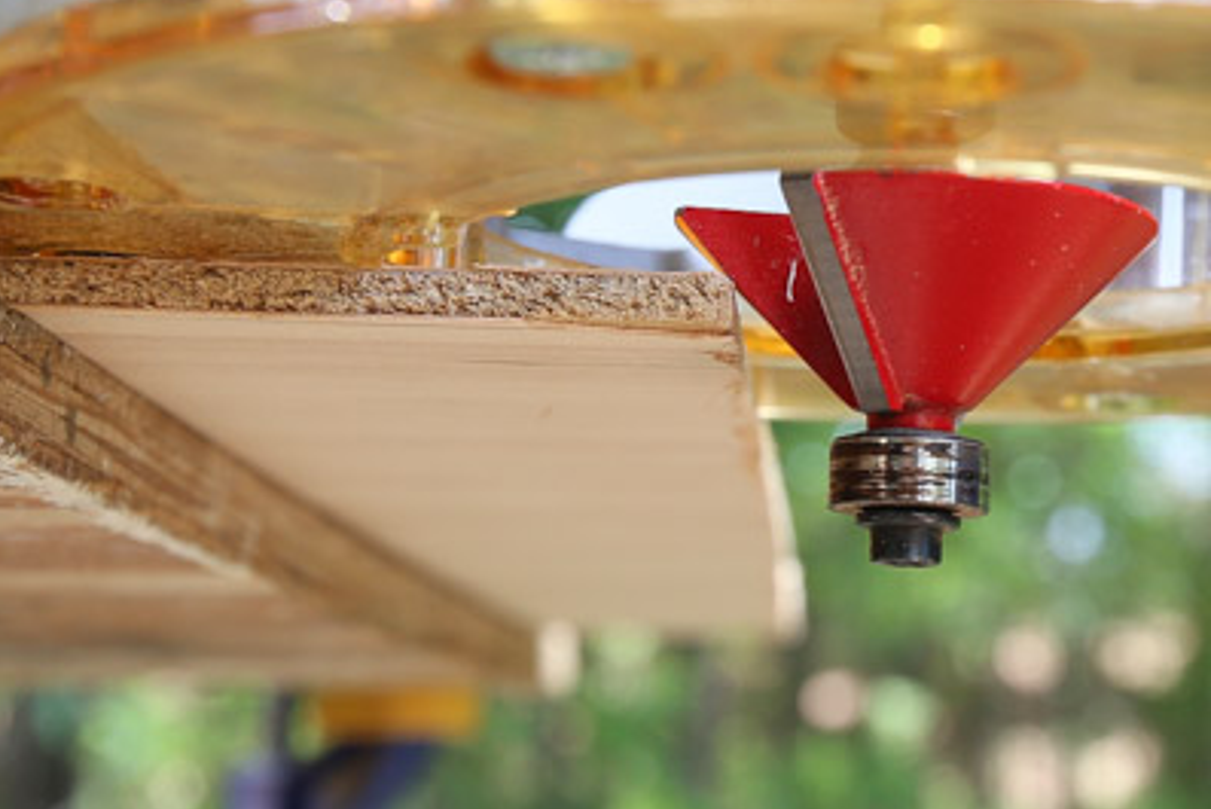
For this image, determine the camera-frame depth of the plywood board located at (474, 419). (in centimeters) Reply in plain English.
The plywood board located at (474, 419) has a depth from the camera of 34.5 centimeters.
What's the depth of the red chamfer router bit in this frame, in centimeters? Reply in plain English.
Measured from the camera, the red chamfer router bit is 29.5 centimeters away.
